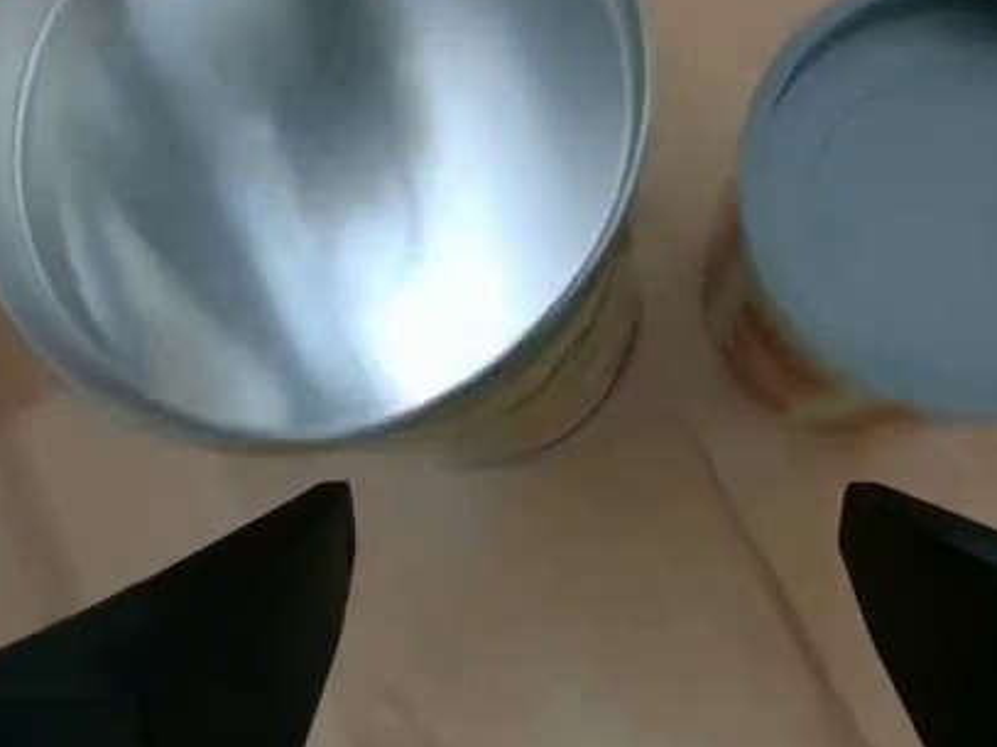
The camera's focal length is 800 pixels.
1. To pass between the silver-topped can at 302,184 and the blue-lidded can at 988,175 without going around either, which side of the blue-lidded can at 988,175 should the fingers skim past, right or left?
left
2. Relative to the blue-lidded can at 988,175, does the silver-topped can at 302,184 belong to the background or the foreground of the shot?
the foreground
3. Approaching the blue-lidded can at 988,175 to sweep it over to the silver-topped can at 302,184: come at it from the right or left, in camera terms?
right
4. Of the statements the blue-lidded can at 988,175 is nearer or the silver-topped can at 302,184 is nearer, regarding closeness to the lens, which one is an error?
the blue-lidded can is nearer
